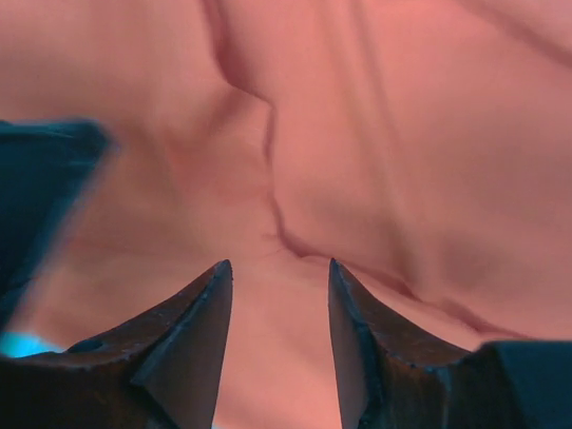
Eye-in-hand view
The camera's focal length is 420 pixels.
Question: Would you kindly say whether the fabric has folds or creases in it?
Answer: Yes, it does.

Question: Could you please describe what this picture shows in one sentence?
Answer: A close-up view of wrinkled pinkish-orange fabric, with two dark gripper fingers at the bottom and a blurry dark teal shape at the left edge.

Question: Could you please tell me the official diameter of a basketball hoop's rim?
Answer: 18 inches (about 46 cm)

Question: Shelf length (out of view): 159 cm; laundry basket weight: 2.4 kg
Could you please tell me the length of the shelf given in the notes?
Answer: 159 cm

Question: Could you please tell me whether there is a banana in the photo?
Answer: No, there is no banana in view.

Question: Measured from the camera, is the surface at [161, 324] farther than the surface at [471, 28]? Reply YES or NO.
Answer: NO

